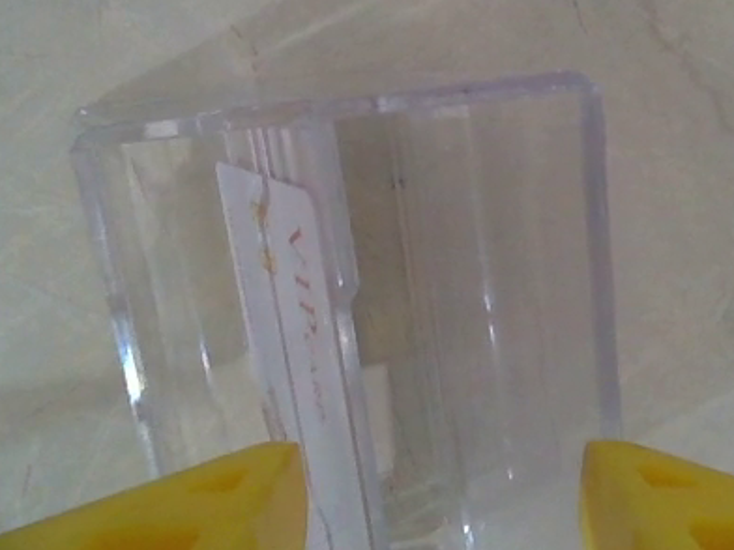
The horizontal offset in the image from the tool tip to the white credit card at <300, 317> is 2.1 centimetres to the left.
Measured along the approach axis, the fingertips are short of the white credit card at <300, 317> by 2.3 centimetres.
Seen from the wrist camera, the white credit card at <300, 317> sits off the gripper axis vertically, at 0.9 centimetres up.
